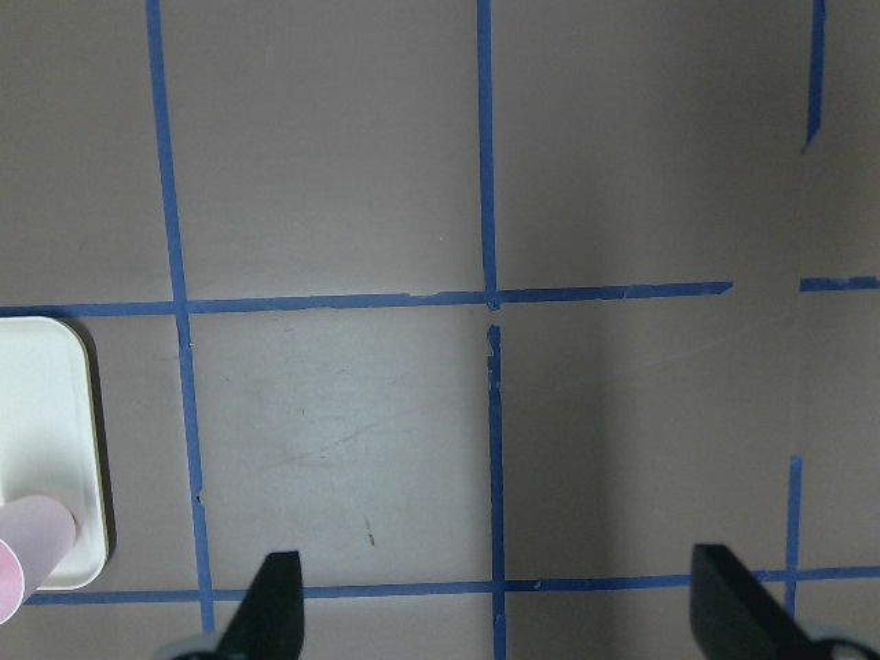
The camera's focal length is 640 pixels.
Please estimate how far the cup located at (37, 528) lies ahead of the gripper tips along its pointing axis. 290 millimetres from the fingertips.
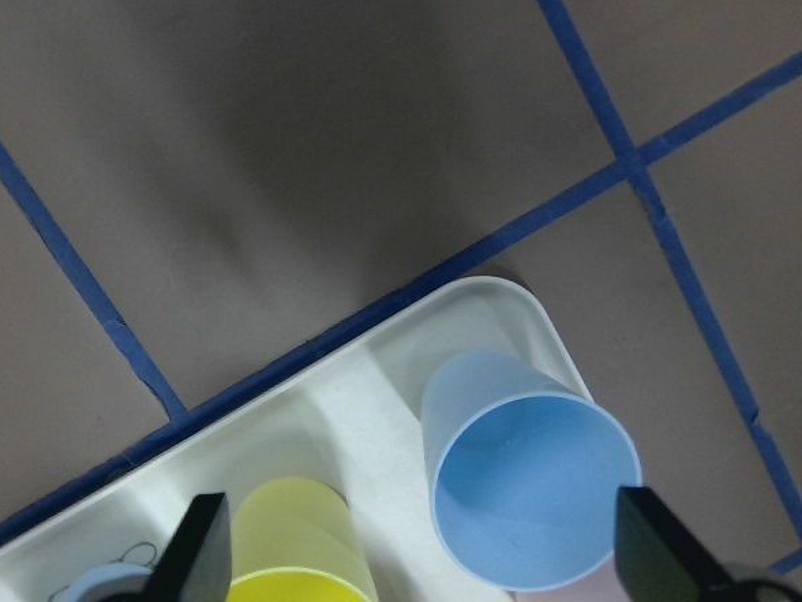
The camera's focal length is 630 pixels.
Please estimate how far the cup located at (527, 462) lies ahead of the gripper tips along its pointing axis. 120 millimetres from the fingertips.
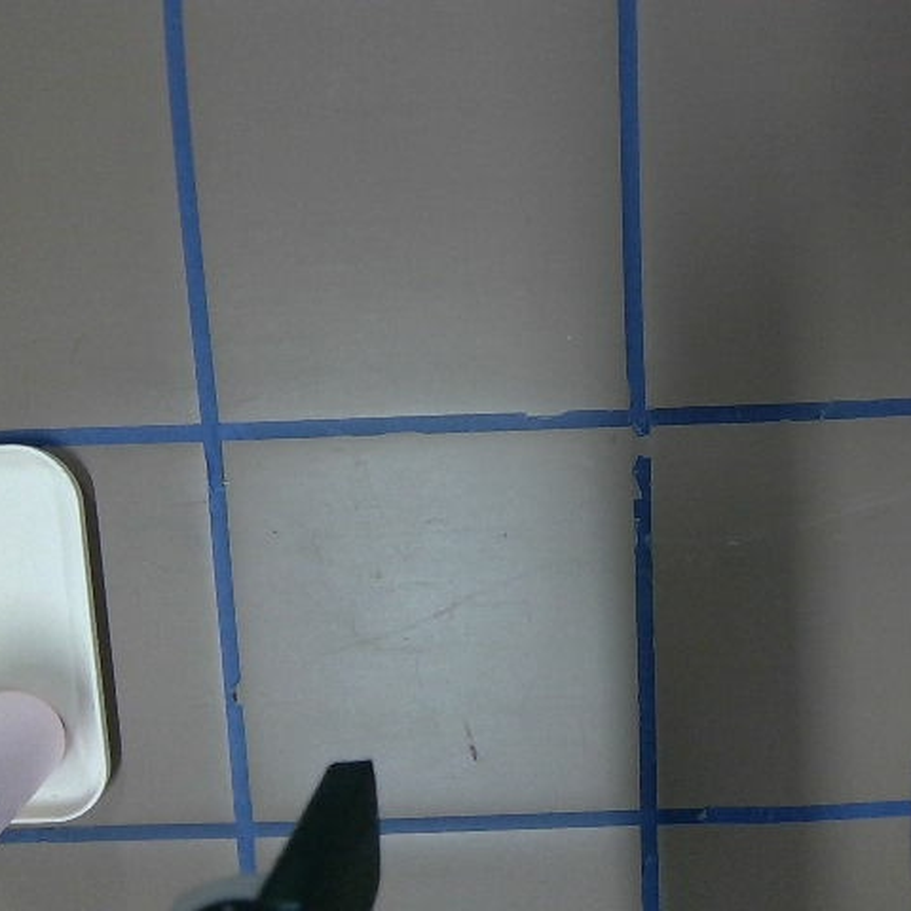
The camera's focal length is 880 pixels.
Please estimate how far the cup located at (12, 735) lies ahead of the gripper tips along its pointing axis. 292 millimetres from the fingertips.
